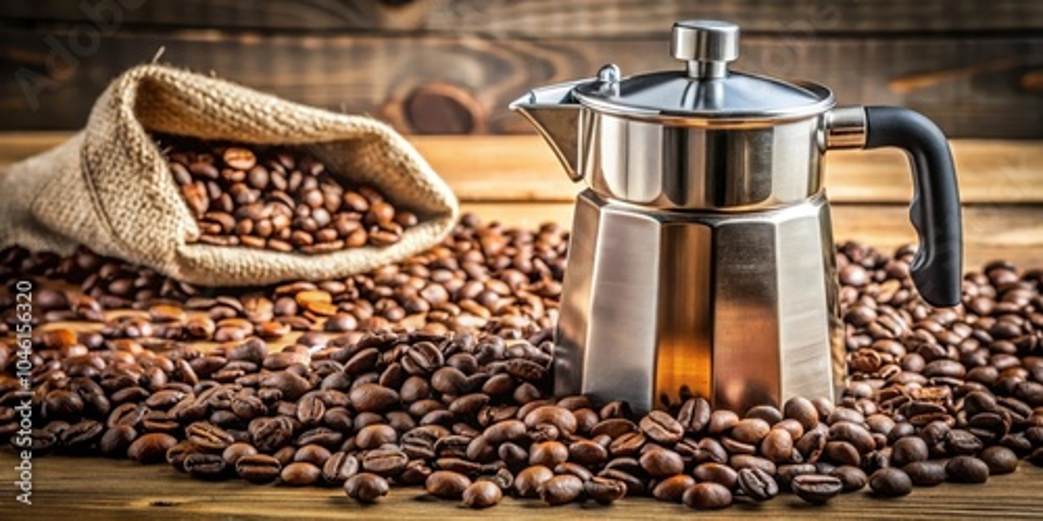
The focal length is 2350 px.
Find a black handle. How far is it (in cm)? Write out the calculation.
Position in the image: (927, 199)
Endpoints: (902, 109), (954, 305)
Size in pixels = √((954 − 902)² + (305 − 109)²) = 203 px
Actual size ≈ 6.8 cm
Distance from the camera = focal length × actual size ÷ size in pixels = 2350 × 6.8 ÷ 203 = 78.7 cm
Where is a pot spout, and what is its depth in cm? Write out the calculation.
Position in the image: (555, 121)
Endpoints: (539, 88), (580, 178)
Size in pixels = √((580 − 539)² + (178 − 88)²) = 99 px
Actual size ≈ 3.3 cm
Distance from the camera = focal length × actual size ÷ size in pixels = 2350 × 3.3 ÷ 99 = 78.3 cm
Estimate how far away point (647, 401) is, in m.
0.775
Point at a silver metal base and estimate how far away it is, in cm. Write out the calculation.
Position in the image: (699, 305)
Endpoints: (562, 305), (837, 305)
Size in pixels = 837 − 562 = 275 px
Actual size ≈ 9.1 cm
Distance from the camera = focal length × actual size ÷ size in pixels = 2350 × 9.1 ÷ 275 = 77.8 cm
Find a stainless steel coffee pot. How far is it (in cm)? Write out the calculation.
Position in the image: (720, 226)
Endpoints: (566, 276), (950, 155)
Size in pixels = √((950 − 566)² + (276 − 155)²) = 403 px
Actual size ≈ 13.2 cm
Distance from the camera = focal length × actual size ÷ size in pixels = 2350 × 13.2 ÷ 403 = 77.0 cm
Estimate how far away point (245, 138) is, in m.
0.958
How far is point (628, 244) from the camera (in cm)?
77.2
